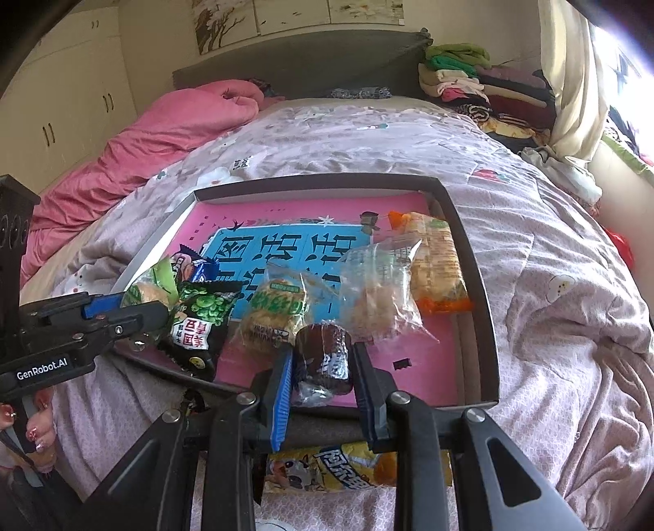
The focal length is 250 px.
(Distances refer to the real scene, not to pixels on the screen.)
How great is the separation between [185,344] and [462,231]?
213mm

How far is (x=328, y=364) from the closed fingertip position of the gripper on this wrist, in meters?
0.03

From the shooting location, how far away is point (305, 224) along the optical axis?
0.24 m

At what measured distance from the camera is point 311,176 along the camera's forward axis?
0.26 m

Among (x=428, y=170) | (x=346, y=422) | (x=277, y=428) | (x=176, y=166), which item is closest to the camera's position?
(x=277, y=428)

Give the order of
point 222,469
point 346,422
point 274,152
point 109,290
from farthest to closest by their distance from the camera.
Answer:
point 274,152 > point 109,290 > point 346,422 > point 222,469

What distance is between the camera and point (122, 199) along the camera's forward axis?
0.51 m

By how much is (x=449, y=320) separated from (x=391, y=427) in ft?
0.33

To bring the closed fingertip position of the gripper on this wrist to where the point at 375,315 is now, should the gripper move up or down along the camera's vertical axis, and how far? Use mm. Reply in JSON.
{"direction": "up", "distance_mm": 21}

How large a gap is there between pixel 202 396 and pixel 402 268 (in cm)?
14.4

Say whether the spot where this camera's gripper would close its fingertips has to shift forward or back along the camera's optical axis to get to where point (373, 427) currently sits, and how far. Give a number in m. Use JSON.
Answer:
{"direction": "back", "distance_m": 0.060}

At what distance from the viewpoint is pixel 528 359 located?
14.1 cm

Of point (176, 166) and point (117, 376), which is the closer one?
point (117, 376)

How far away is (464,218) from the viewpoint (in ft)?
0.75

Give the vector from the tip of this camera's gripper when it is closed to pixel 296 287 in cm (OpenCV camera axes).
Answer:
(-1.7, -3.5, 1.9)

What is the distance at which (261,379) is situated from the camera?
0.09 meters

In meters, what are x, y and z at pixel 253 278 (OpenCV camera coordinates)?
(-0.059, -0.006, 0.203)

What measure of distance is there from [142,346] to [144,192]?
0.47 metres

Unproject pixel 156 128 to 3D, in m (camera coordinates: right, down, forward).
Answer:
(-0.483, -0.455, 0.495)

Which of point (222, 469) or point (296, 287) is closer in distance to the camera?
point (222, 469)

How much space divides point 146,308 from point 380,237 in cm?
19.4

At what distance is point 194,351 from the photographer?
138 millimetres

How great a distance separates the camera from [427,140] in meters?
0.47

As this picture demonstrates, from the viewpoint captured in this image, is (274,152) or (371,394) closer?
(371,394)

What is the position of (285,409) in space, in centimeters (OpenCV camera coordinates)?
(-1.4, 4.5, 8.3)

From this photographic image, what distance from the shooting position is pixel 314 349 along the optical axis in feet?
0.36

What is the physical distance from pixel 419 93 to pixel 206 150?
163.3 cm
